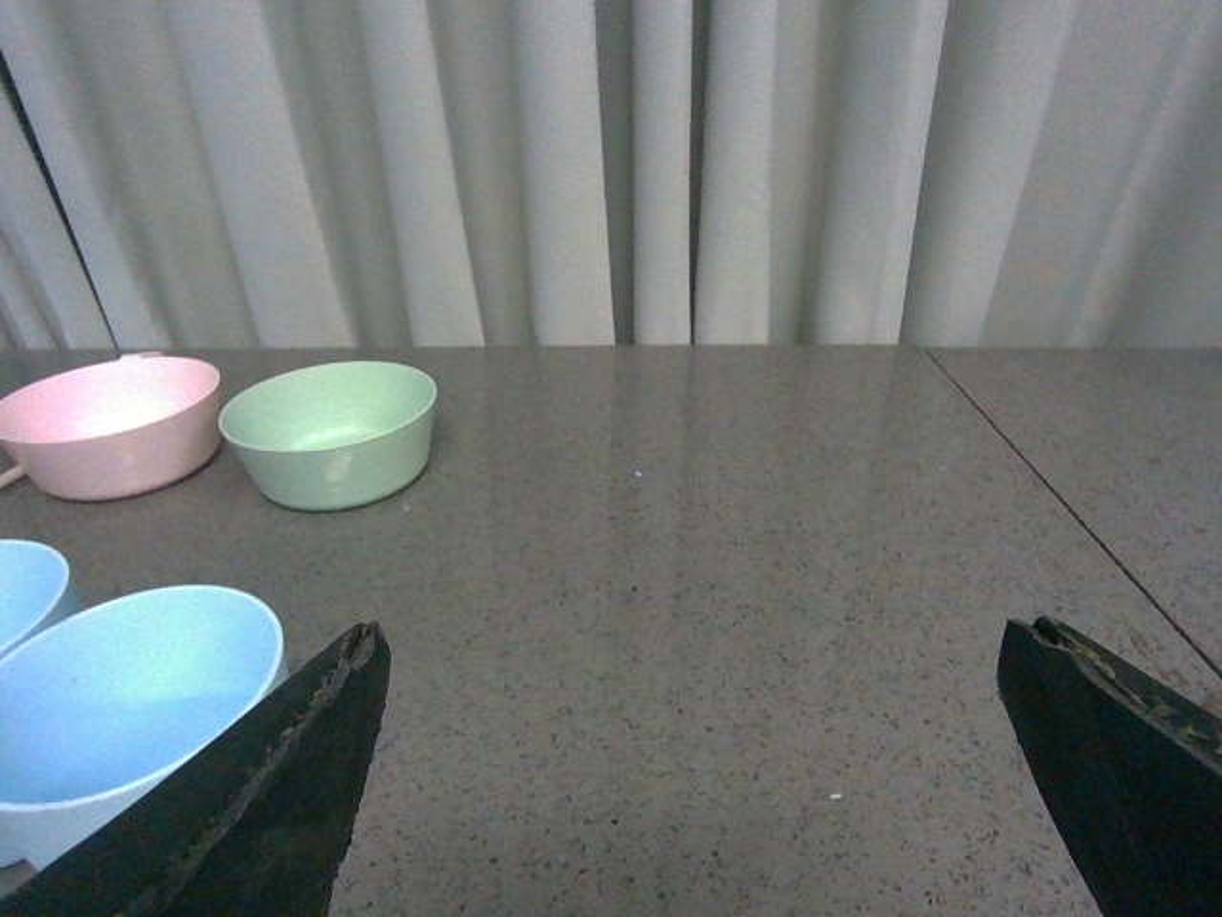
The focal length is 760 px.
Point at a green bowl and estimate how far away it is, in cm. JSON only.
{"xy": [316, 430], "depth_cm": 47.6}
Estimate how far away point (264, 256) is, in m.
0.596
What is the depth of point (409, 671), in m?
0.307
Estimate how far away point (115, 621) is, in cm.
22.6
